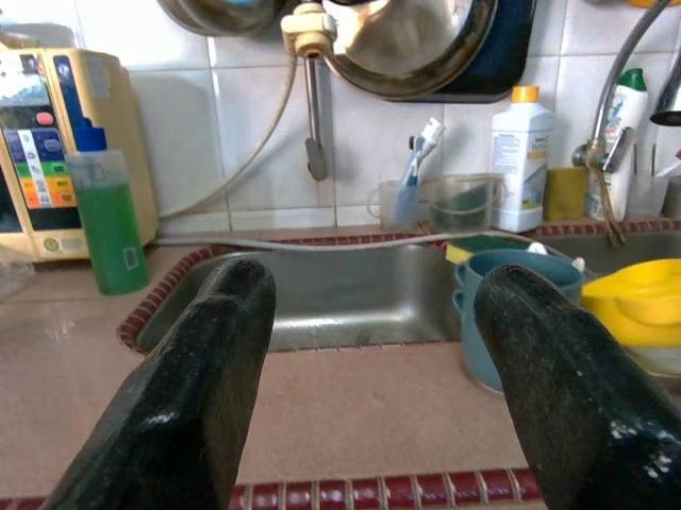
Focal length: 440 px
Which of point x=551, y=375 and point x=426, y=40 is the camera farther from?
Point x=426, y=40.

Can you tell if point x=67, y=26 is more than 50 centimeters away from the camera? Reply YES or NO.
YES.

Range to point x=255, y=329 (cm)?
8.8 centimeters.

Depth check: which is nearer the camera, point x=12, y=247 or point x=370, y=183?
Point x=12, y=247.

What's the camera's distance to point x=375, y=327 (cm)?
72.6 centimeters.

